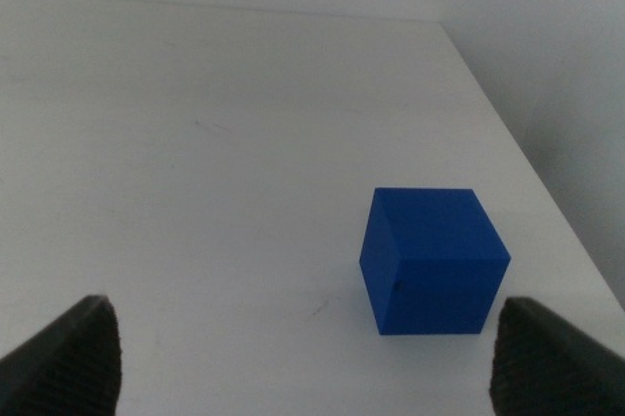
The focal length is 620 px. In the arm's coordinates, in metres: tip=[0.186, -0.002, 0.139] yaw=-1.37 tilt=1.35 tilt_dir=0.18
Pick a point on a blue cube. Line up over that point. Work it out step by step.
Blue cube: pixel (432, 259)
Where the gripper would land: below the picture
Error right in the picture: about 0.068 m
Error up in the picture: about 0.125 m
Picture right, in the arm's axes = (cos(yaw), sin(yaw)) = (cos(-1.37), sin(-1.37)) = (0.199, -0.980)
Picture up, in the arm's axes = (-sin(yaw), cos(yaw)) = (0.980, 0.199)
Move = error right * picture right + error up * picture up = 0.068 * (0.199, -0.980) + 0.125 * (0.980, 0.199) = (0.136, -0.042) m
Target = tip + move = (0.186, -0.002) + (0.136, -0.042) = (0.322, -0.044) m
Distance to move = sqrt(0.136^2 + (-0.042)^2) = 0.142 m
Lined up to begin with (within 0.02 m)? 0.142 >= 0.02, so no
